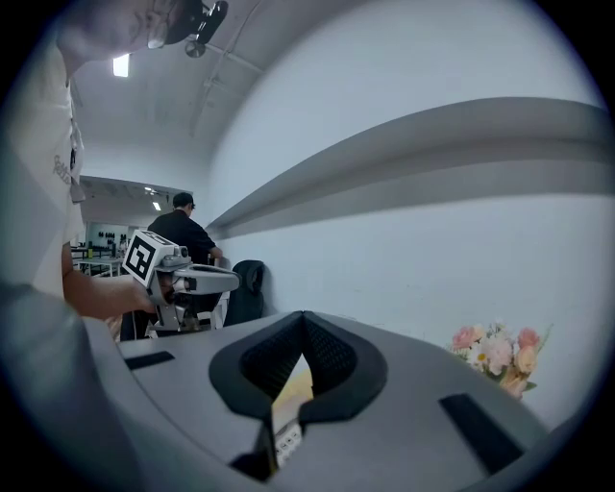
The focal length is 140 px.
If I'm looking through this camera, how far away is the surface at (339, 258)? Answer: 504mm
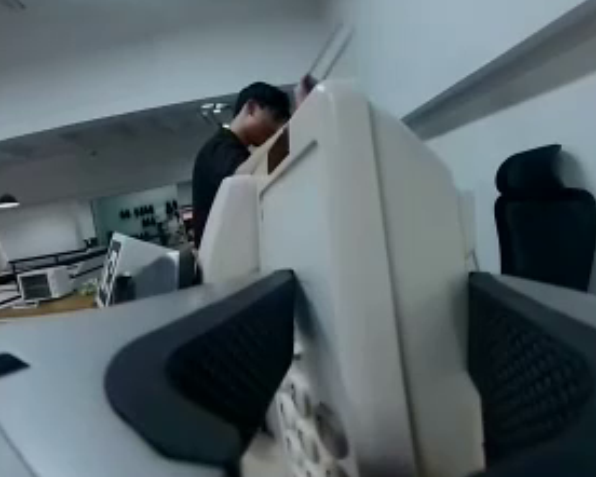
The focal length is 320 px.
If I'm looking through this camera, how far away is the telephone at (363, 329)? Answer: 83mm
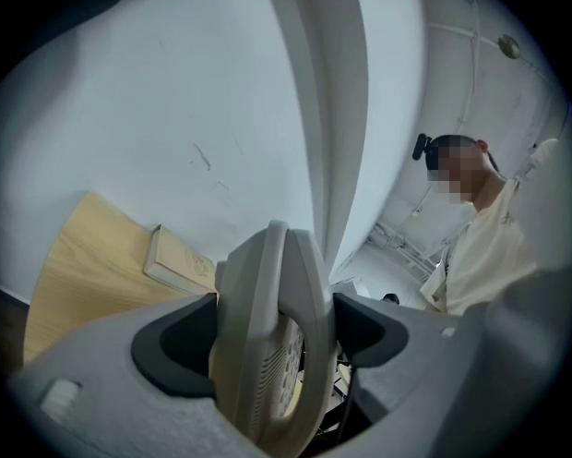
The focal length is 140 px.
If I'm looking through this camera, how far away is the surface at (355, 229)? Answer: 1295mm
